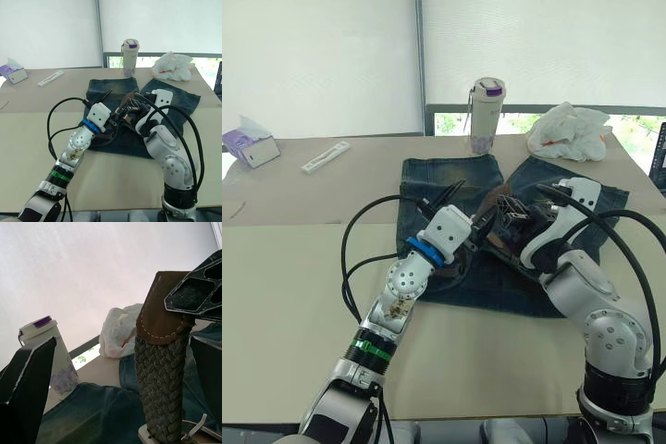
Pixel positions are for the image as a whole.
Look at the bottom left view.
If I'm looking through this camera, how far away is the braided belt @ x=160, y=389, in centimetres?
11.6 cm.
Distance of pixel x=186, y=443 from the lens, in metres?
0.136 m from the camera.
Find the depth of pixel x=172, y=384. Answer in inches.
The camera is 4.3 in from pixel x=172, y=384.
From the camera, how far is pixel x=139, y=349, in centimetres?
About 12.0 cm from the camera.
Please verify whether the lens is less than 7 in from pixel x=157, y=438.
Yes
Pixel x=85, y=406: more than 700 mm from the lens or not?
No
